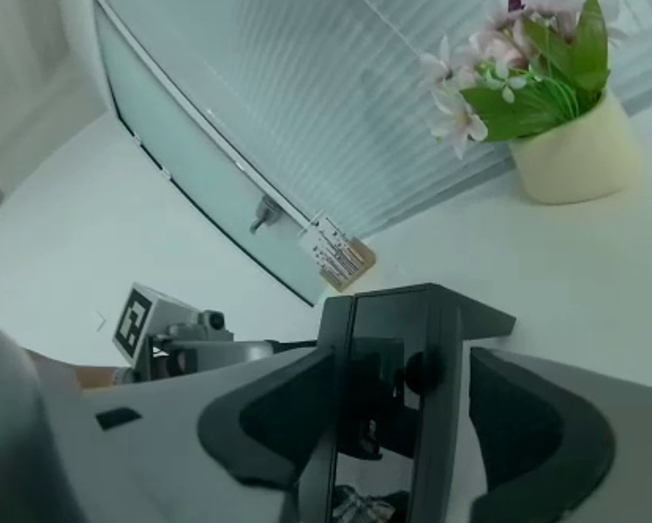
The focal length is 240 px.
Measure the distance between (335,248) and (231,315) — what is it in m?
1.248

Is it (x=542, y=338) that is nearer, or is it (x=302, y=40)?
(x=542, y=338)

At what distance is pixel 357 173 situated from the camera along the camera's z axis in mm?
495

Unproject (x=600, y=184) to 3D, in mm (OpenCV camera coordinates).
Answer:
(226, -59, 108)

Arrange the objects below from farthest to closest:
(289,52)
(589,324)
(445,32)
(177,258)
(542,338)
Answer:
(177,258), (289,52), (445,32), (542,338), (589,324)

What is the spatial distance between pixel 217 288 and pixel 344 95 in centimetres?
140.7

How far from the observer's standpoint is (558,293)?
0.127 m

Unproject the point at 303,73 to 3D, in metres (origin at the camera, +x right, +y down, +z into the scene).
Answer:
(-0.061, -0.343, 0.374)

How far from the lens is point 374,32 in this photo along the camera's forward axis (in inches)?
9.84

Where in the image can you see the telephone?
(384, 457)

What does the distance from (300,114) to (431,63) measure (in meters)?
0.358

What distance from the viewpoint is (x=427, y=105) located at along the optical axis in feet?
0.965

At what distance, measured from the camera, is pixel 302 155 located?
1.807ft

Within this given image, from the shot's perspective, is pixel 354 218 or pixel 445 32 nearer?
pixel 445 32

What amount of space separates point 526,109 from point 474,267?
0.169 meters

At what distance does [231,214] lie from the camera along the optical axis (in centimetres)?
117.2

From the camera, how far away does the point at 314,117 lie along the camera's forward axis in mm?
442

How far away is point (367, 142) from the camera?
1.374 feet
